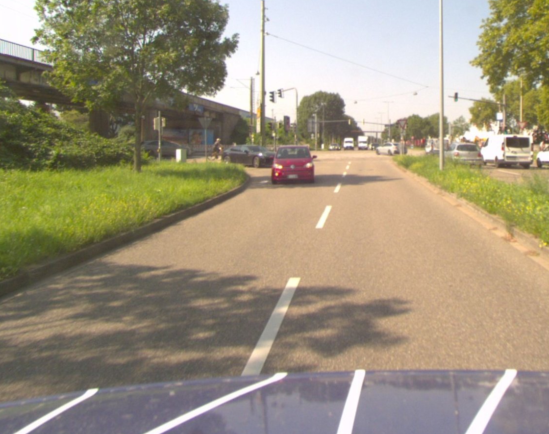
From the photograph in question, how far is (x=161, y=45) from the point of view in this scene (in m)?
17.9

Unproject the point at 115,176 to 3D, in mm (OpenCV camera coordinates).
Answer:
(-5207, -1523, 16738)

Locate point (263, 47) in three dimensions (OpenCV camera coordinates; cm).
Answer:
(-61, -1367, 3534)

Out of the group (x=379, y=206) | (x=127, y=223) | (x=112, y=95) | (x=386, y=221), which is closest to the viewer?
(x=127, y=223)

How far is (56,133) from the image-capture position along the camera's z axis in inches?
730

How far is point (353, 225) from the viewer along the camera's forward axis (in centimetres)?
881

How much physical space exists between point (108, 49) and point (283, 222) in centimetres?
1290

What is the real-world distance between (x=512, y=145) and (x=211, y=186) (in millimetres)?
18967

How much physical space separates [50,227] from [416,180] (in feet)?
44.4

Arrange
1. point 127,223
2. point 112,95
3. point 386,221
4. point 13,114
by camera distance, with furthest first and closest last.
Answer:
1. point 13,114
2. point 112,95
3. point 386,221
4. point 127,223

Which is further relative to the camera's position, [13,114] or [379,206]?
[13,114]

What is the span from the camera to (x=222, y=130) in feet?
232

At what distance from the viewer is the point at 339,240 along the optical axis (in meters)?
7.65

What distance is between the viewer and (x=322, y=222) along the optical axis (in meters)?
9.31

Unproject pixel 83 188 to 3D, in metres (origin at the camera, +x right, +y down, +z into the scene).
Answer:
(-4.99, -0.90, 13.52)

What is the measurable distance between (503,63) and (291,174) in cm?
2182

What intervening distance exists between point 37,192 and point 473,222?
34.4 ft

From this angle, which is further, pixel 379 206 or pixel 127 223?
pixel 379 206

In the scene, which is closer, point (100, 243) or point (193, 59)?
point (100, 243)

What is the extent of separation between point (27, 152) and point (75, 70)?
10.9 feet

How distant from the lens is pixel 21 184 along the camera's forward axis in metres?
13.0

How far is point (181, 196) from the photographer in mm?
11534

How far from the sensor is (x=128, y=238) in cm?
817
